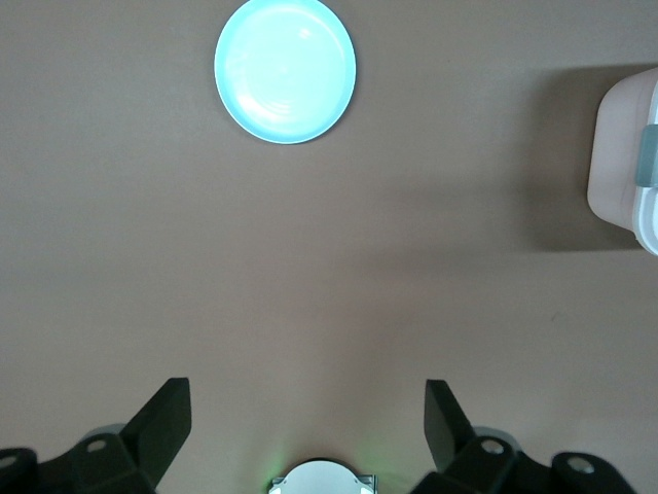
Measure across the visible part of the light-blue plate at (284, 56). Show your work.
Physical size ≈ 18.6 cm
Edge pixels: (215, 72), (355, 72)
Size in the image = 355 - 215 = 140 px
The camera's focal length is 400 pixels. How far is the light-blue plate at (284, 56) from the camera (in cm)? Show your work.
Distance from the camera = focal length × physical size / size in the image = 400 × 18.6 / 140 = 53.1 cm
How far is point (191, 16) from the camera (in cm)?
52.1
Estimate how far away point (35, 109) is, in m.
0.552
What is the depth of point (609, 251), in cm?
60.2
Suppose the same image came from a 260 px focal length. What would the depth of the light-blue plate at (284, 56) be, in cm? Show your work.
Distance from the camera = focal length × physical size / size in the image = 260 × 18.6 / 140 = 34.5 cm
